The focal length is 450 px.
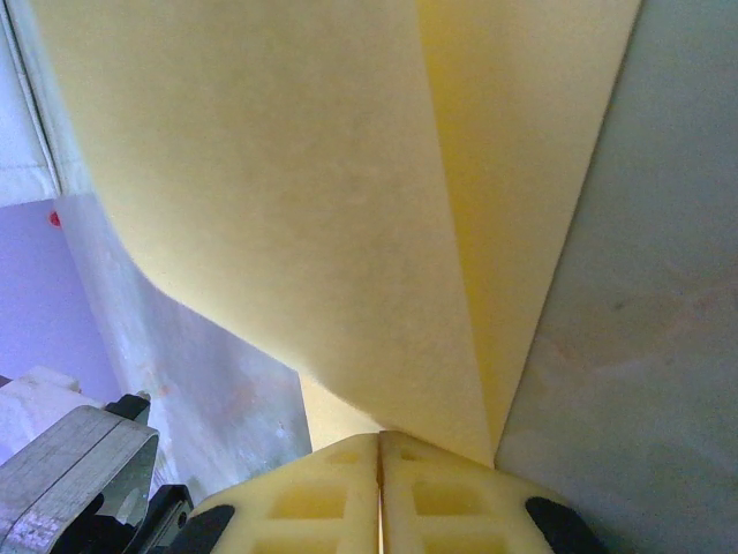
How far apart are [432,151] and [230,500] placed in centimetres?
5.8

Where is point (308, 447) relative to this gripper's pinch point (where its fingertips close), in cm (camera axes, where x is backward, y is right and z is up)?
(-4.3, -2.1, -1.5)

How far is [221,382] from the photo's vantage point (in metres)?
0.190

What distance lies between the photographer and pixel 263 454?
0.174 metres

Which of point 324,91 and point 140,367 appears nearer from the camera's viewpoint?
point 324,91

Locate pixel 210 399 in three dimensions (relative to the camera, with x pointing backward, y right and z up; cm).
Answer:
(-21.3, -7.7, -5.8)

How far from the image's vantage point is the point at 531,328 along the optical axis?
0.060m

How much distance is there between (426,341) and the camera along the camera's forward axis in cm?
7.2

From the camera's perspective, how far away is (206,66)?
7.2 cm

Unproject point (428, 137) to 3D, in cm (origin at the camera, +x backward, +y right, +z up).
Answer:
(-6.0, 0.7, 1.9)

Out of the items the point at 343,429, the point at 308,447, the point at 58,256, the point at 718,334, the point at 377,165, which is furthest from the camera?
the point at 58,256

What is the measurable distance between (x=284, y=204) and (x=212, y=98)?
2.1 cm

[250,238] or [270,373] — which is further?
[270,373]

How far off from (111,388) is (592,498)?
75.5 cm

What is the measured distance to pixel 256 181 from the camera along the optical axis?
0.250 feet

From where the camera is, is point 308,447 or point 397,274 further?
point 308,447

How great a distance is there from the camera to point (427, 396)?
76mm

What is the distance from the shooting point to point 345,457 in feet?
0.260

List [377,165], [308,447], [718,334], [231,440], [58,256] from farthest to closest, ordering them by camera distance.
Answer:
[58,256], [231,440], [308,447], [377,165], [718,334]

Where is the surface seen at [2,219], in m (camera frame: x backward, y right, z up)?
(-0.579, -0.481, 0.075)

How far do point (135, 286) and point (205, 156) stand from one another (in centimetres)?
23.4

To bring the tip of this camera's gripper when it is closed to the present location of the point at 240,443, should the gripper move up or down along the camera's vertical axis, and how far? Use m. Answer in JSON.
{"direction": "down", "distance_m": 0.036}

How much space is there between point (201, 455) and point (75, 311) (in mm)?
481

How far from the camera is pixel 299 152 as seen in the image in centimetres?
7.0

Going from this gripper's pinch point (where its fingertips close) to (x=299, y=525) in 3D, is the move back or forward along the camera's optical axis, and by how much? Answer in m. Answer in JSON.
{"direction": "back", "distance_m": 0.034}

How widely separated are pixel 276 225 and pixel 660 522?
6.9 cm

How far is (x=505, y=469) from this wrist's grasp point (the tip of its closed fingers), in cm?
2.9
